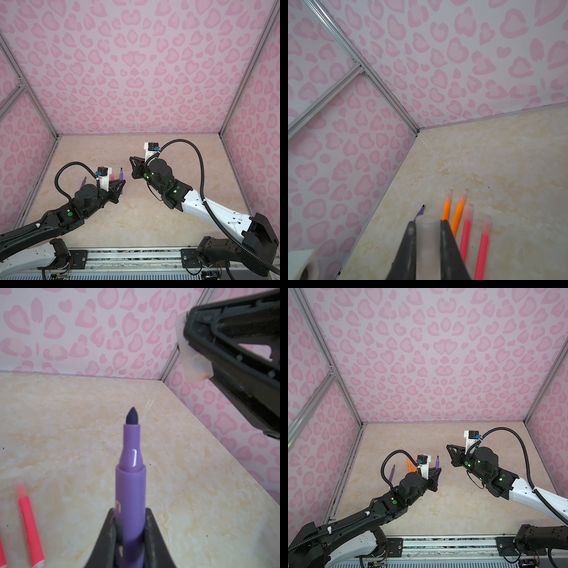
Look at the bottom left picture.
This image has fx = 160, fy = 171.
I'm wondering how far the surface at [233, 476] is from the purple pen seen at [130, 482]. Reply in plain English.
The estimated distance from the surface at [233, 476] to the purple pen seen at [130, 482] is 58.1 centimeters.

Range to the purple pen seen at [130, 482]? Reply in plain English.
The depth of the purple pen seen at [130, 482] is 6.8 centimeters.

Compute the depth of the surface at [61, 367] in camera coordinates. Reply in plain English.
The surface at [61, 367] is at a depth of 53.6 centimeters.

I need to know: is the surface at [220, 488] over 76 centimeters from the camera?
No.

